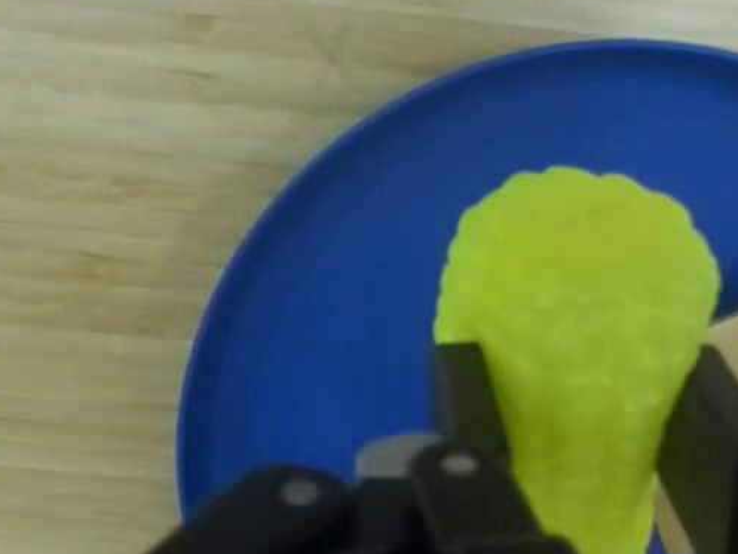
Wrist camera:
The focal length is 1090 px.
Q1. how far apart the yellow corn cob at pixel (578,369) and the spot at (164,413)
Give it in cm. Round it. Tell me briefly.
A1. roughly 20 cm

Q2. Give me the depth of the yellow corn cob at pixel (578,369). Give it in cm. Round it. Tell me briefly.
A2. Roughly 16 cm.

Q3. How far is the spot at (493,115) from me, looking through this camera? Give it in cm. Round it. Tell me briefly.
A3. Maybe 30 cm.

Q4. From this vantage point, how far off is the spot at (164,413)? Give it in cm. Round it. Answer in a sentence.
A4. The depth is 33 cm.

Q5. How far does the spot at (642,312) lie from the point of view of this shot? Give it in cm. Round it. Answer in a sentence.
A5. It's 16 cm away.

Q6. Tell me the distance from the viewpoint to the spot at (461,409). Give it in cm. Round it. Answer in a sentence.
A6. The spot at (461,409) sits about 14 cm away.

